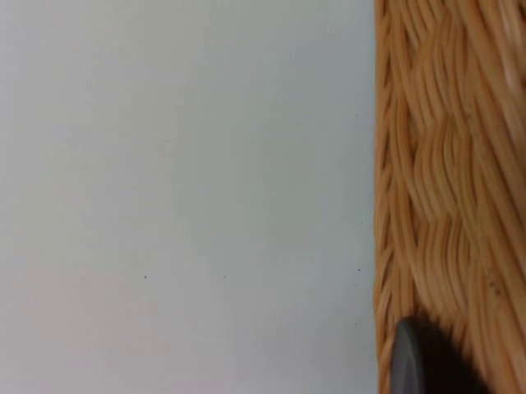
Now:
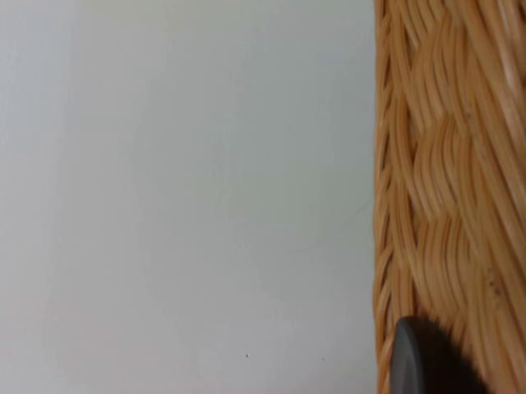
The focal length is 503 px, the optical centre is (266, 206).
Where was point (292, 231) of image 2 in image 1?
[185, 154]
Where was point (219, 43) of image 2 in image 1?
out of view
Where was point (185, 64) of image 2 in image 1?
out of view
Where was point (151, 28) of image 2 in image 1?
out of view
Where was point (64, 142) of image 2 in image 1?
out of view
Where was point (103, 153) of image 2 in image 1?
out of view
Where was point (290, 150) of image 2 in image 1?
[178, 71]
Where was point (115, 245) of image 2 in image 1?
out of view
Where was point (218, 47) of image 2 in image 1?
out of view
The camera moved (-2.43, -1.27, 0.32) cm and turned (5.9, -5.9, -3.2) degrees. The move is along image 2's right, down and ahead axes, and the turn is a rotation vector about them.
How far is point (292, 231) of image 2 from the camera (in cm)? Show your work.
In image 1: (185, 154)
Lens distortion: small
Without the rotation = (185, 154) rotated by (-5.9, 5.9, 3.2) degrees = (239, 203)
Shift in x = 239 − 292 = -53 px
Pixels from centre = 239 − 266 = -27 px
Depth = (focal length × move right − pixels from centre × move ahead) / shift = (503 × (-2.43) − (-27) × 0.32) / (-53) = (-1222.29 − (-8.64)) / (-53) = -1213.65 / (-53) = 22.9 cm
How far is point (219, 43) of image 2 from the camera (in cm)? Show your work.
In image 1: out of view, so can't triangulate
Depth by eye ≈ 22.7 cm
